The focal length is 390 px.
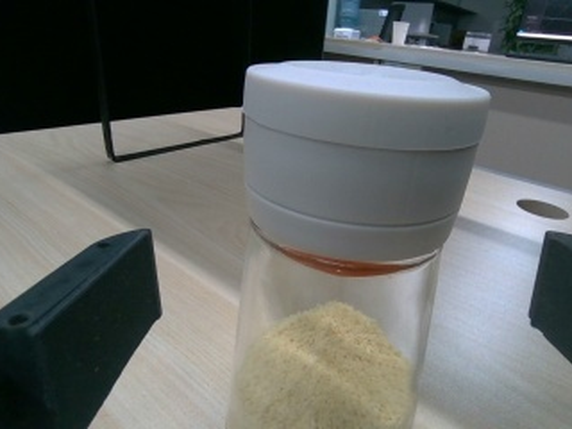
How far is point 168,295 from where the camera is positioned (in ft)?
0.763

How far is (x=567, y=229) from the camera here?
0.347 m

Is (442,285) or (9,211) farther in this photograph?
(9,211)

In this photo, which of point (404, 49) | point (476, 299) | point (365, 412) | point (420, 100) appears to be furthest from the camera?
point (404, 49)

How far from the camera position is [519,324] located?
0.222m

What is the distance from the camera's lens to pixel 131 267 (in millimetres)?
83

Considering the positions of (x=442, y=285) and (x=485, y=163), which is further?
(x=485, y=163)

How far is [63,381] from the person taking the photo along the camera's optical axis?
0.205ft

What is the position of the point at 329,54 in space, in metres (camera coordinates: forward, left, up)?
(2.027, -0.232, 0.840)

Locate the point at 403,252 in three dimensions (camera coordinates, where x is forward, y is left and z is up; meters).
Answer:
(0.086, -0.026, -0.009)

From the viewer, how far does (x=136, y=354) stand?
19.1 cm

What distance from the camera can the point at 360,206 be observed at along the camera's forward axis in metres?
0.081

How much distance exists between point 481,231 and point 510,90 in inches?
55.67

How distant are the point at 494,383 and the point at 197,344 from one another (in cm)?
14.8

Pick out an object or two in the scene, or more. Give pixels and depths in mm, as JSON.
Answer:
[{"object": "powder jar", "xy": [351, 260], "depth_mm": 87}]

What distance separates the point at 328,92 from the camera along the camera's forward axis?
0.074m

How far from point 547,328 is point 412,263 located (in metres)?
0.033

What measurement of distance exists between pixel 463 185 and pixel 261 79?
51mm
